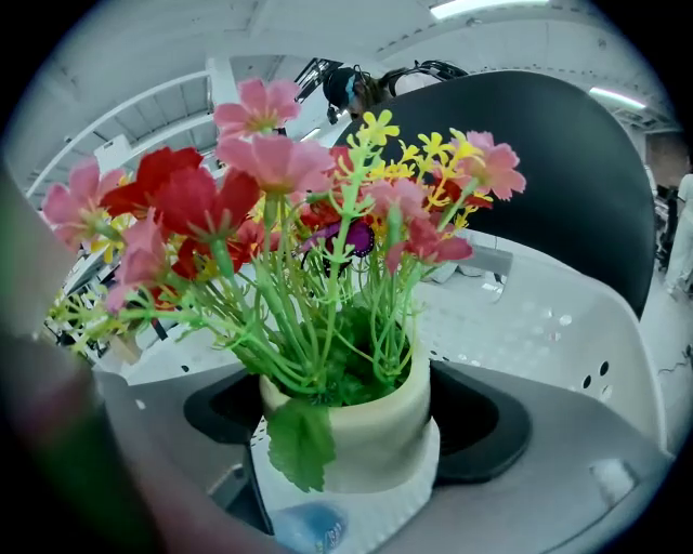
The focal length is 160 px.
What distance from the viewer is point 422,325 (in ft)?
2.53

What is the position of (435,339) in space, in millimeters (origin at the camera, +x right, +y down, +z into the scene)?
(413, 263, 687)

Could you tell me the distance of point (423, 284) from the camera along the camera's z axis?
1.01m

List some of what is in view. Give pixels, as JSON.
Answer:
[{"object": "flower pot", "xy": [363, 418]}]

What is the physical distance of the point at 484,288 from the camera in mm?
834

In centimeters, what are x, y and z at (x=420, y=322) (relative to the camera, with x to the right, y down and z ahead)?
(37.7, 20.6, 78.5)

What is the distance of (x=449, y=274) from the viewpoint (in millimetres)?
1014

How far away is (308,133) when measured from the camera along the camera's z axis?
415.9 cm

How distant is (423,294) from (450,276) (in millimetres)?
277

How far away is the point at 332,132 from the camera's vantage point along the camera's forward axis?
153.22 inches

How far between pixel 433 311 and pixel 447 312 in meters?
0.08

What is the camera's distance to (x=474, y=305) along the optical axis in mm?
764

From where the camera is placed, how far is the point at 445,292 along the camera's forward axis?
0.90m

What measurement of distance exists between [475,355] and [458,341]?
0.331 ft

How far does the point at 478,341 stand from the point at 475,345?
0.03 meters
